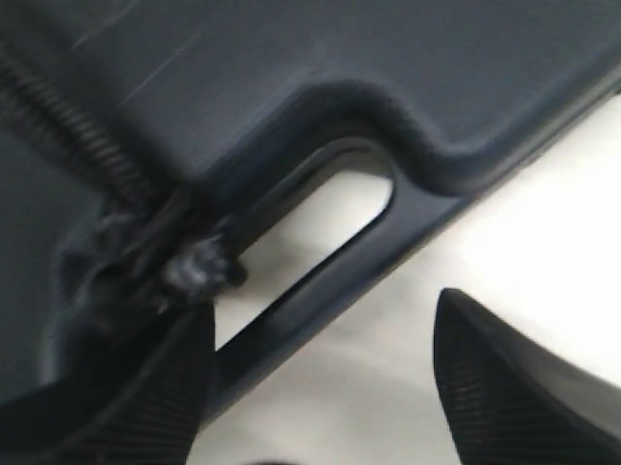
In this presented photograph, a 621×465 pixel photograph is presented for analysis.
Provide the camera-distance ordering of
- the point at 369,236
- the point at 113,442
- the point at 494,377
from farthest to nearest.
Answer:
the point at 369,236, the point at 494,377, the point at 113,442

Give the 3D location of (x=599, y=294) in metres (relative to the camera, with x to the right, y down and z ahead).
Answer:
(0.089, 0.025, 0.149)

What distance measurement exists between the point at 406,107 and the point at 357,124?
1.3 cm

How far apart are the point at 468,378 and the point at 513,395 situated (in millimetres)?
20

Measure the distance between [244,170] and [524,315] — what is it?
3.96 inches

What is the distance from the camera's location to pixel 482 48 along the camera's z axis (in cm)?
11.2

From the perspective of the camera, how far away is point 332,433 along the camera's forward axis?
167 mm

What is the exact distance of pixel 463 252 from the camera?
0.162m

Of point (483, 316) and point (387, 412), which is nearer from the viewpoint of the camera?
point (483, 316)

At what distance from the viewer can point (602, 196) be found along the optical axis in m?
0.152

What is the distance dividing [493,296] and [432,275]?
0.066ft

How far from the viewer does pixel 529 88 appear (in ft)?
0.353

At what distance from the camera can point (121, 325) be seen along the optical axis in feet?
0.426

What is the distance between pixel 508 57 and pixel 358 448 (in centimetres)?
13.1

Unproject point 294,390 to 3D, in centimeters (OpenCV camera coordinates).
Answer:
(-0.5, 6.4, 17.3)

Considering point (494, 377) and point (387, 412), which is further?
point (387, 412)

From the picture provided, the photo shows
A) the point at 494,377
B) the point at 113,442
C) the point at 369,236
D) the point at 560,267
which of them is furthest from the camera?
the point at 560,267

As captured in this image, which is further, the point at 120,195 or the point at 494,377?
the point at 120,195

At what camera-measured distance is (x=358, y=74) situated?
11.9 cm

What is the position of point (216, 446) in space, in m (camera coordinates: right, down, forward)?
(-0.034, 0.086, 0.179)

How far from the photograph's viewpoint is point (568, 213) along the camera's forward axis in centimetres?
15.4

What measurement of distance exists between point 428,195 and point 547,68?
0.038 meters

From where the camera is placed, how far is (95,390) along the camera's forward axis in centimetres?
7.1
